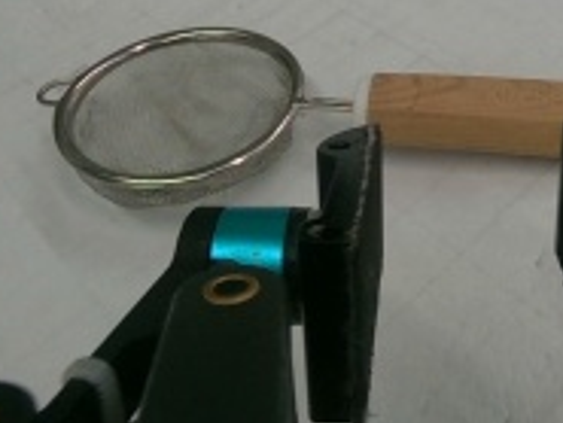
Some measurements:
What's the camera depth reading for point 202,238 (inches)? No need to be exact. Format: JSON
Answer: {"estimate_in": 3}
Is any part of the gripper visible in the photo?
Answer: Yes, it is.
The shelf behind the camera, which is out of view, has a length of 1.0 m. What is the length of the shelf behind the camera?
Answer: It is 1.0 m.
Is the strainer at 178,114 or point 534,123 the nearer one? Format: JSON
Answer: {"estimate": "point 534,123"}
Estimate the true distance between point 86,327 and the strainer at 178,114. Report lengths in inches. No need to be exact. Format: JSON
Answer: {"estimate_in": 3}
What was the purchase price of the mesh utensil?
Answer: The price of the mesh utensil cannot be determined from the photo.
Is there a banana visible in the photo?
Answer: No, there is no banana visible in the photo.
